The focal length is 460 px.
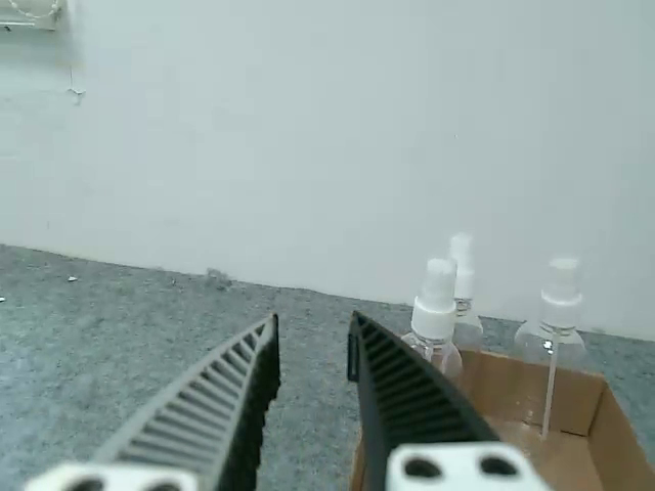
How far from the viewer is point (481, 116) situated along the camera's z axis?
1.397ft

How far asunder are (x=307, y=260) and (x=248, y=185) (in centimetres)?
10.3

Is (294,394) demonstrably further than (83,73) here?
No

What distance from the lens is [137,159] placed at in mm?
497

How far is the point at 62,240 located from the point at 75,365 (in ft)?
0.760

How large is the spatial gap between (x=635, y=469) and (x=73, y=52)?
1.898ft

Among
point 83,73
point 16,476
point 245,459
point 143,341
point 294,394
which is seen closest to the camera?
point 245,459

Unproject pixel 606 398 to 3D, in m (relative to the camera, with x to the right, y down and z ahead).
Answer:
(0.191, 0.103, 0.314)

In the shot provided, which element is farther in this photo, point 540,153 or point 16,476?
point 540,153

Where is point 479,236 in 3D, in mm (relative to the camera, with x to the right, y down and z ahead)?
(155, -10, 467)

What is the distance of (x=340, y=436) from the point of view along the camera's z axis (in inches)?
12.79

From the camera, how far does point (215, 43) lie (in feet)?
1.450

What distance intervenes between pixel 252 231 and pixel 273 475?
272 millimetres

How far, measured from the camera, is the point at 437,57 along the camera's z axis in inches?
16.34

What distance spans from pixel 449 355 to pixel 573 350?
0.091 meters

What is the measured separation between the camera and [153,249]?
53.4 centimetres

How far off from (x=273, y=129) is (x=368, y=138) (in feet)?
0.314

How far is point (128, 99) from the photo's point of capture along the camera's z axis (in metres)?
0.475

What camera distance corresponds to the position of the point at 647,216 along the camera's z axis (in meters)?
0.433

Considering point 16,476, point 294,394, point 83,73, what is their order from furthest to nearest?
point 83,73 → point 294,394 → point 16,476

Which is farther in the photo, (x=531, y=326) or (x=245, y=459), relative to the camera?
(x=531, y=326)

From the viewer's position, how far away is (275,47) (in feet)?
1.426

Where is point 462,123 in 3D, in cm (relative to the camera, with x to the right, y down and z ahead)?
(12.7, -11.5, 43.1)
